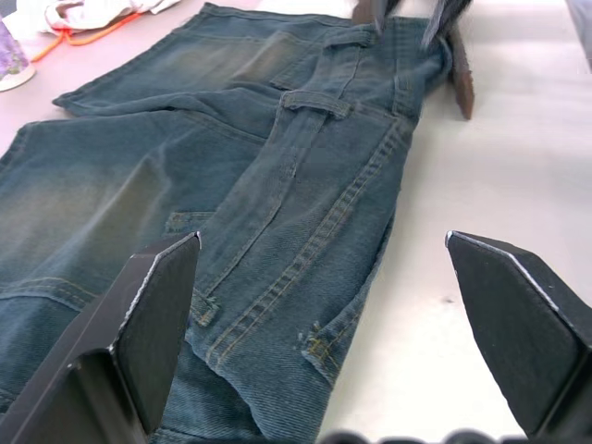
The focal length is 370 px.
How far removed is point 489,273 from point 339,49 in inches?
14.16

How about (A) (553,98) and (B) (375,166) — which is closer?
(B) (375,166)

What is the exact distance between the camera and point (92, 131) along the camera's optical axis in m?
0.354

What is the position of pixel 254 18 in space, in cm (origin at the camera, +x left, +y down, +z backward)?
(5.5, -27.5, -49.1)

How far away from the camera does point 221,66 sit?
414 millimetres

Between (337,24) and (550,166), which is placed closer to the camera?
(550,166)

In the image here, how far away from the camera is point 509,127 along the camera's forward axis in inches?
11.46

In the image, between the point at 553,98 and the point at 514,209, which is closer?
the point at 514,209

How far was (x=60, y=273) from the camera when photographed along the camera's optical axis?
0.837ft

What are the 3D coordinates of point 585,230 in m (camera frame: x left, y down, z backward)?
(-0.179, 0.006, -0.221)

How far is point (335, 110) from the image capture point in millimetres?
275

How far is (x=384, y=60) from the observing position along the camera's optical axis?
350 millimetres

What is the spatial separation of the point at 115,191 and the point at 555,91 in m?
0.385

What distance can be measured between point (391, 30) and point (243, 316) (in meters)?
0.336

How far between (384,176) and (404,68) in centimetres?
14.6

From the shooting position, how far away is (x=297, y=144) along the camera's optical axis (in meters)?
0.271

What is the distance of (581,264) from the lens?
0.683 feet

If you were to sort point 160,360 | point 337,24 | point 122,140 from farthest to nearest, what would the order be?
point 337,24, point 122,140, point 160,360

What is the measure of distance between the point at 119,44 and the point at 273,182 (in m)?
0.416

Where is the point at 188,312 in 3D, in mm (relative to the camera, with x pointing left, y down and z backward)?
(27, 23, -90)

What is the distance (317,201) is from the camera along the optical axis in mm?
239

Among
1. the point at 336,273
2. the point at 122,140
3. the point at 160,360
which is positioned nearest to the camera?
the point at 160,360

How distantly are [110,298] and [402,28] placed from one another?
0.409 m
